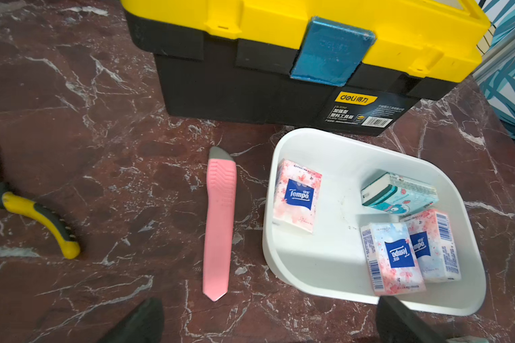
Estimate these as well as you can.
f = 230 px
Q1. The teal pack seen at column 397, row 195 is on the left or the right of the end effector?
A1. right

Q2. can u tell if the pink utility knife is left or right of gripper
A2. left

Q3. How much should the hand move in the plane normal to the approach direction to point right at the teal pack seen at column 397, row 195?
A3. 0.158 meters to the right and 0.056 meters down

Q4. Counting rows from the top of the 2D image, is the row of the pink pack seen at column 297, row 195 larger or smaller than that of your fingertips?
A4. smaller

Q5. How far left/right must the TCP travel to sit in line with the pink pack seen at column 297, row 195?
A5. 0.033 meters to the right

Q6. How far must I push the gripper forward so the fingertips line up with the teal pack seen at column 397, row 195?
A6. 0.177 meters

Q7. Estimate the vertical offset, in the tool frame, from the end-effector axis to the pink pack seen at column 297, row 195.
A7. 0.046 meters down

